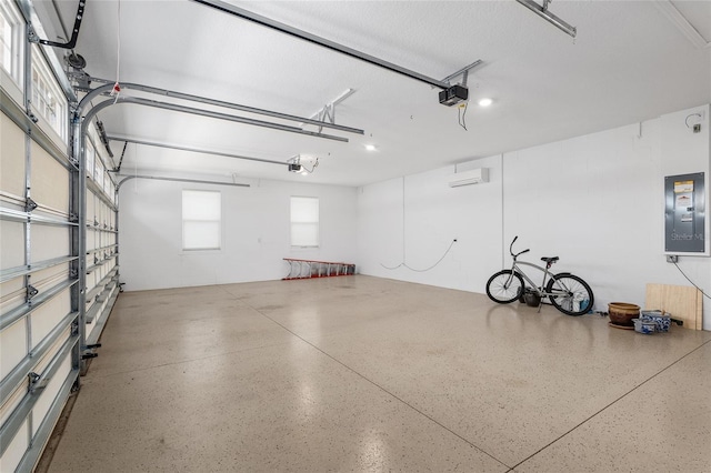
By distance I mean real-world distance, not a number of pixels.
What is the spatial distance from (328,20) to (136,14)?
4.33 feet

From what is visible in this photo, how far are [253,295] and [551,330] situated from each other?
507cm

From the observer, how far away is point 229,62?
286 cm

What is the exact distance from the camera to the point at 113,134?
189 inches

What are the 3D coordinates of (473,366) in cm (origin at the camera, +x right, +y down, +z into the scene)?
(105, 116, 288)

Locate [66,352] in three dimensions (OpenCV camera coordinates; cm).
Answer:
(-205, 82, 230)

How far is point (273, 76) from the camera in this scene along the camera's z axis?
3096 mm

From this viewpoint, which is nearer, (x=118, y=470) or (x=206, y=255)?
(x=118, y=470)

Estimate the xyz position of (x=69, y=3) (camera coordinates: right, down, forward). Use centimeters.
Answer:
(-188, -153, 213)

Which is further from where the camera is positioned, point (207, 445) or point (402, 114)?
point (402, 114)

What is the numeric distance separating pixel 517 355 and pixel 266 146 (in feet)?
15.5

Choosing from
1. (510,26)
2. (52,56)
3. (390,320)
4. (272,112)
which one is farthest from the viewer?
(390,320)

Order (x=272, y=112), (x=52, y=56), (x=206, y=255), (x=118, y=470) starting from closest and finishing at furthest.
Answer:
(x=118, y=470) → (x=52, y=56) → (x=272, y=112) → (x=206, y=255)

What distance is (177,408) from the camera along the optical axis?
222 centimetres

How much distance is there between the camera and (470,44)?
2658 millimetres

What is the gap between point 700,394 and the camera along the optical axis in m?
2.35

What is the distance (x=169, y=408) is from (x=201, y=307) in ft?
11.5

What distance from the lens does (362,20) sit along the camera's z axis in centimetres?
236

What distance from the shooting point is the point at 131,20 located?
7.52 feet

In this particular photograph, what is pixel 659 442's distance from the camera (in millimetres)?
1829

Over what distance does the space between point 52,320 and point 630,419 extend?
12.4ft

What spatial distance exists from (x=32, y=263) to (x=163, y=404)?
122 cm

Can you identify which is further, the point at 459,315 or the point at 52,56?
the point at 459,315
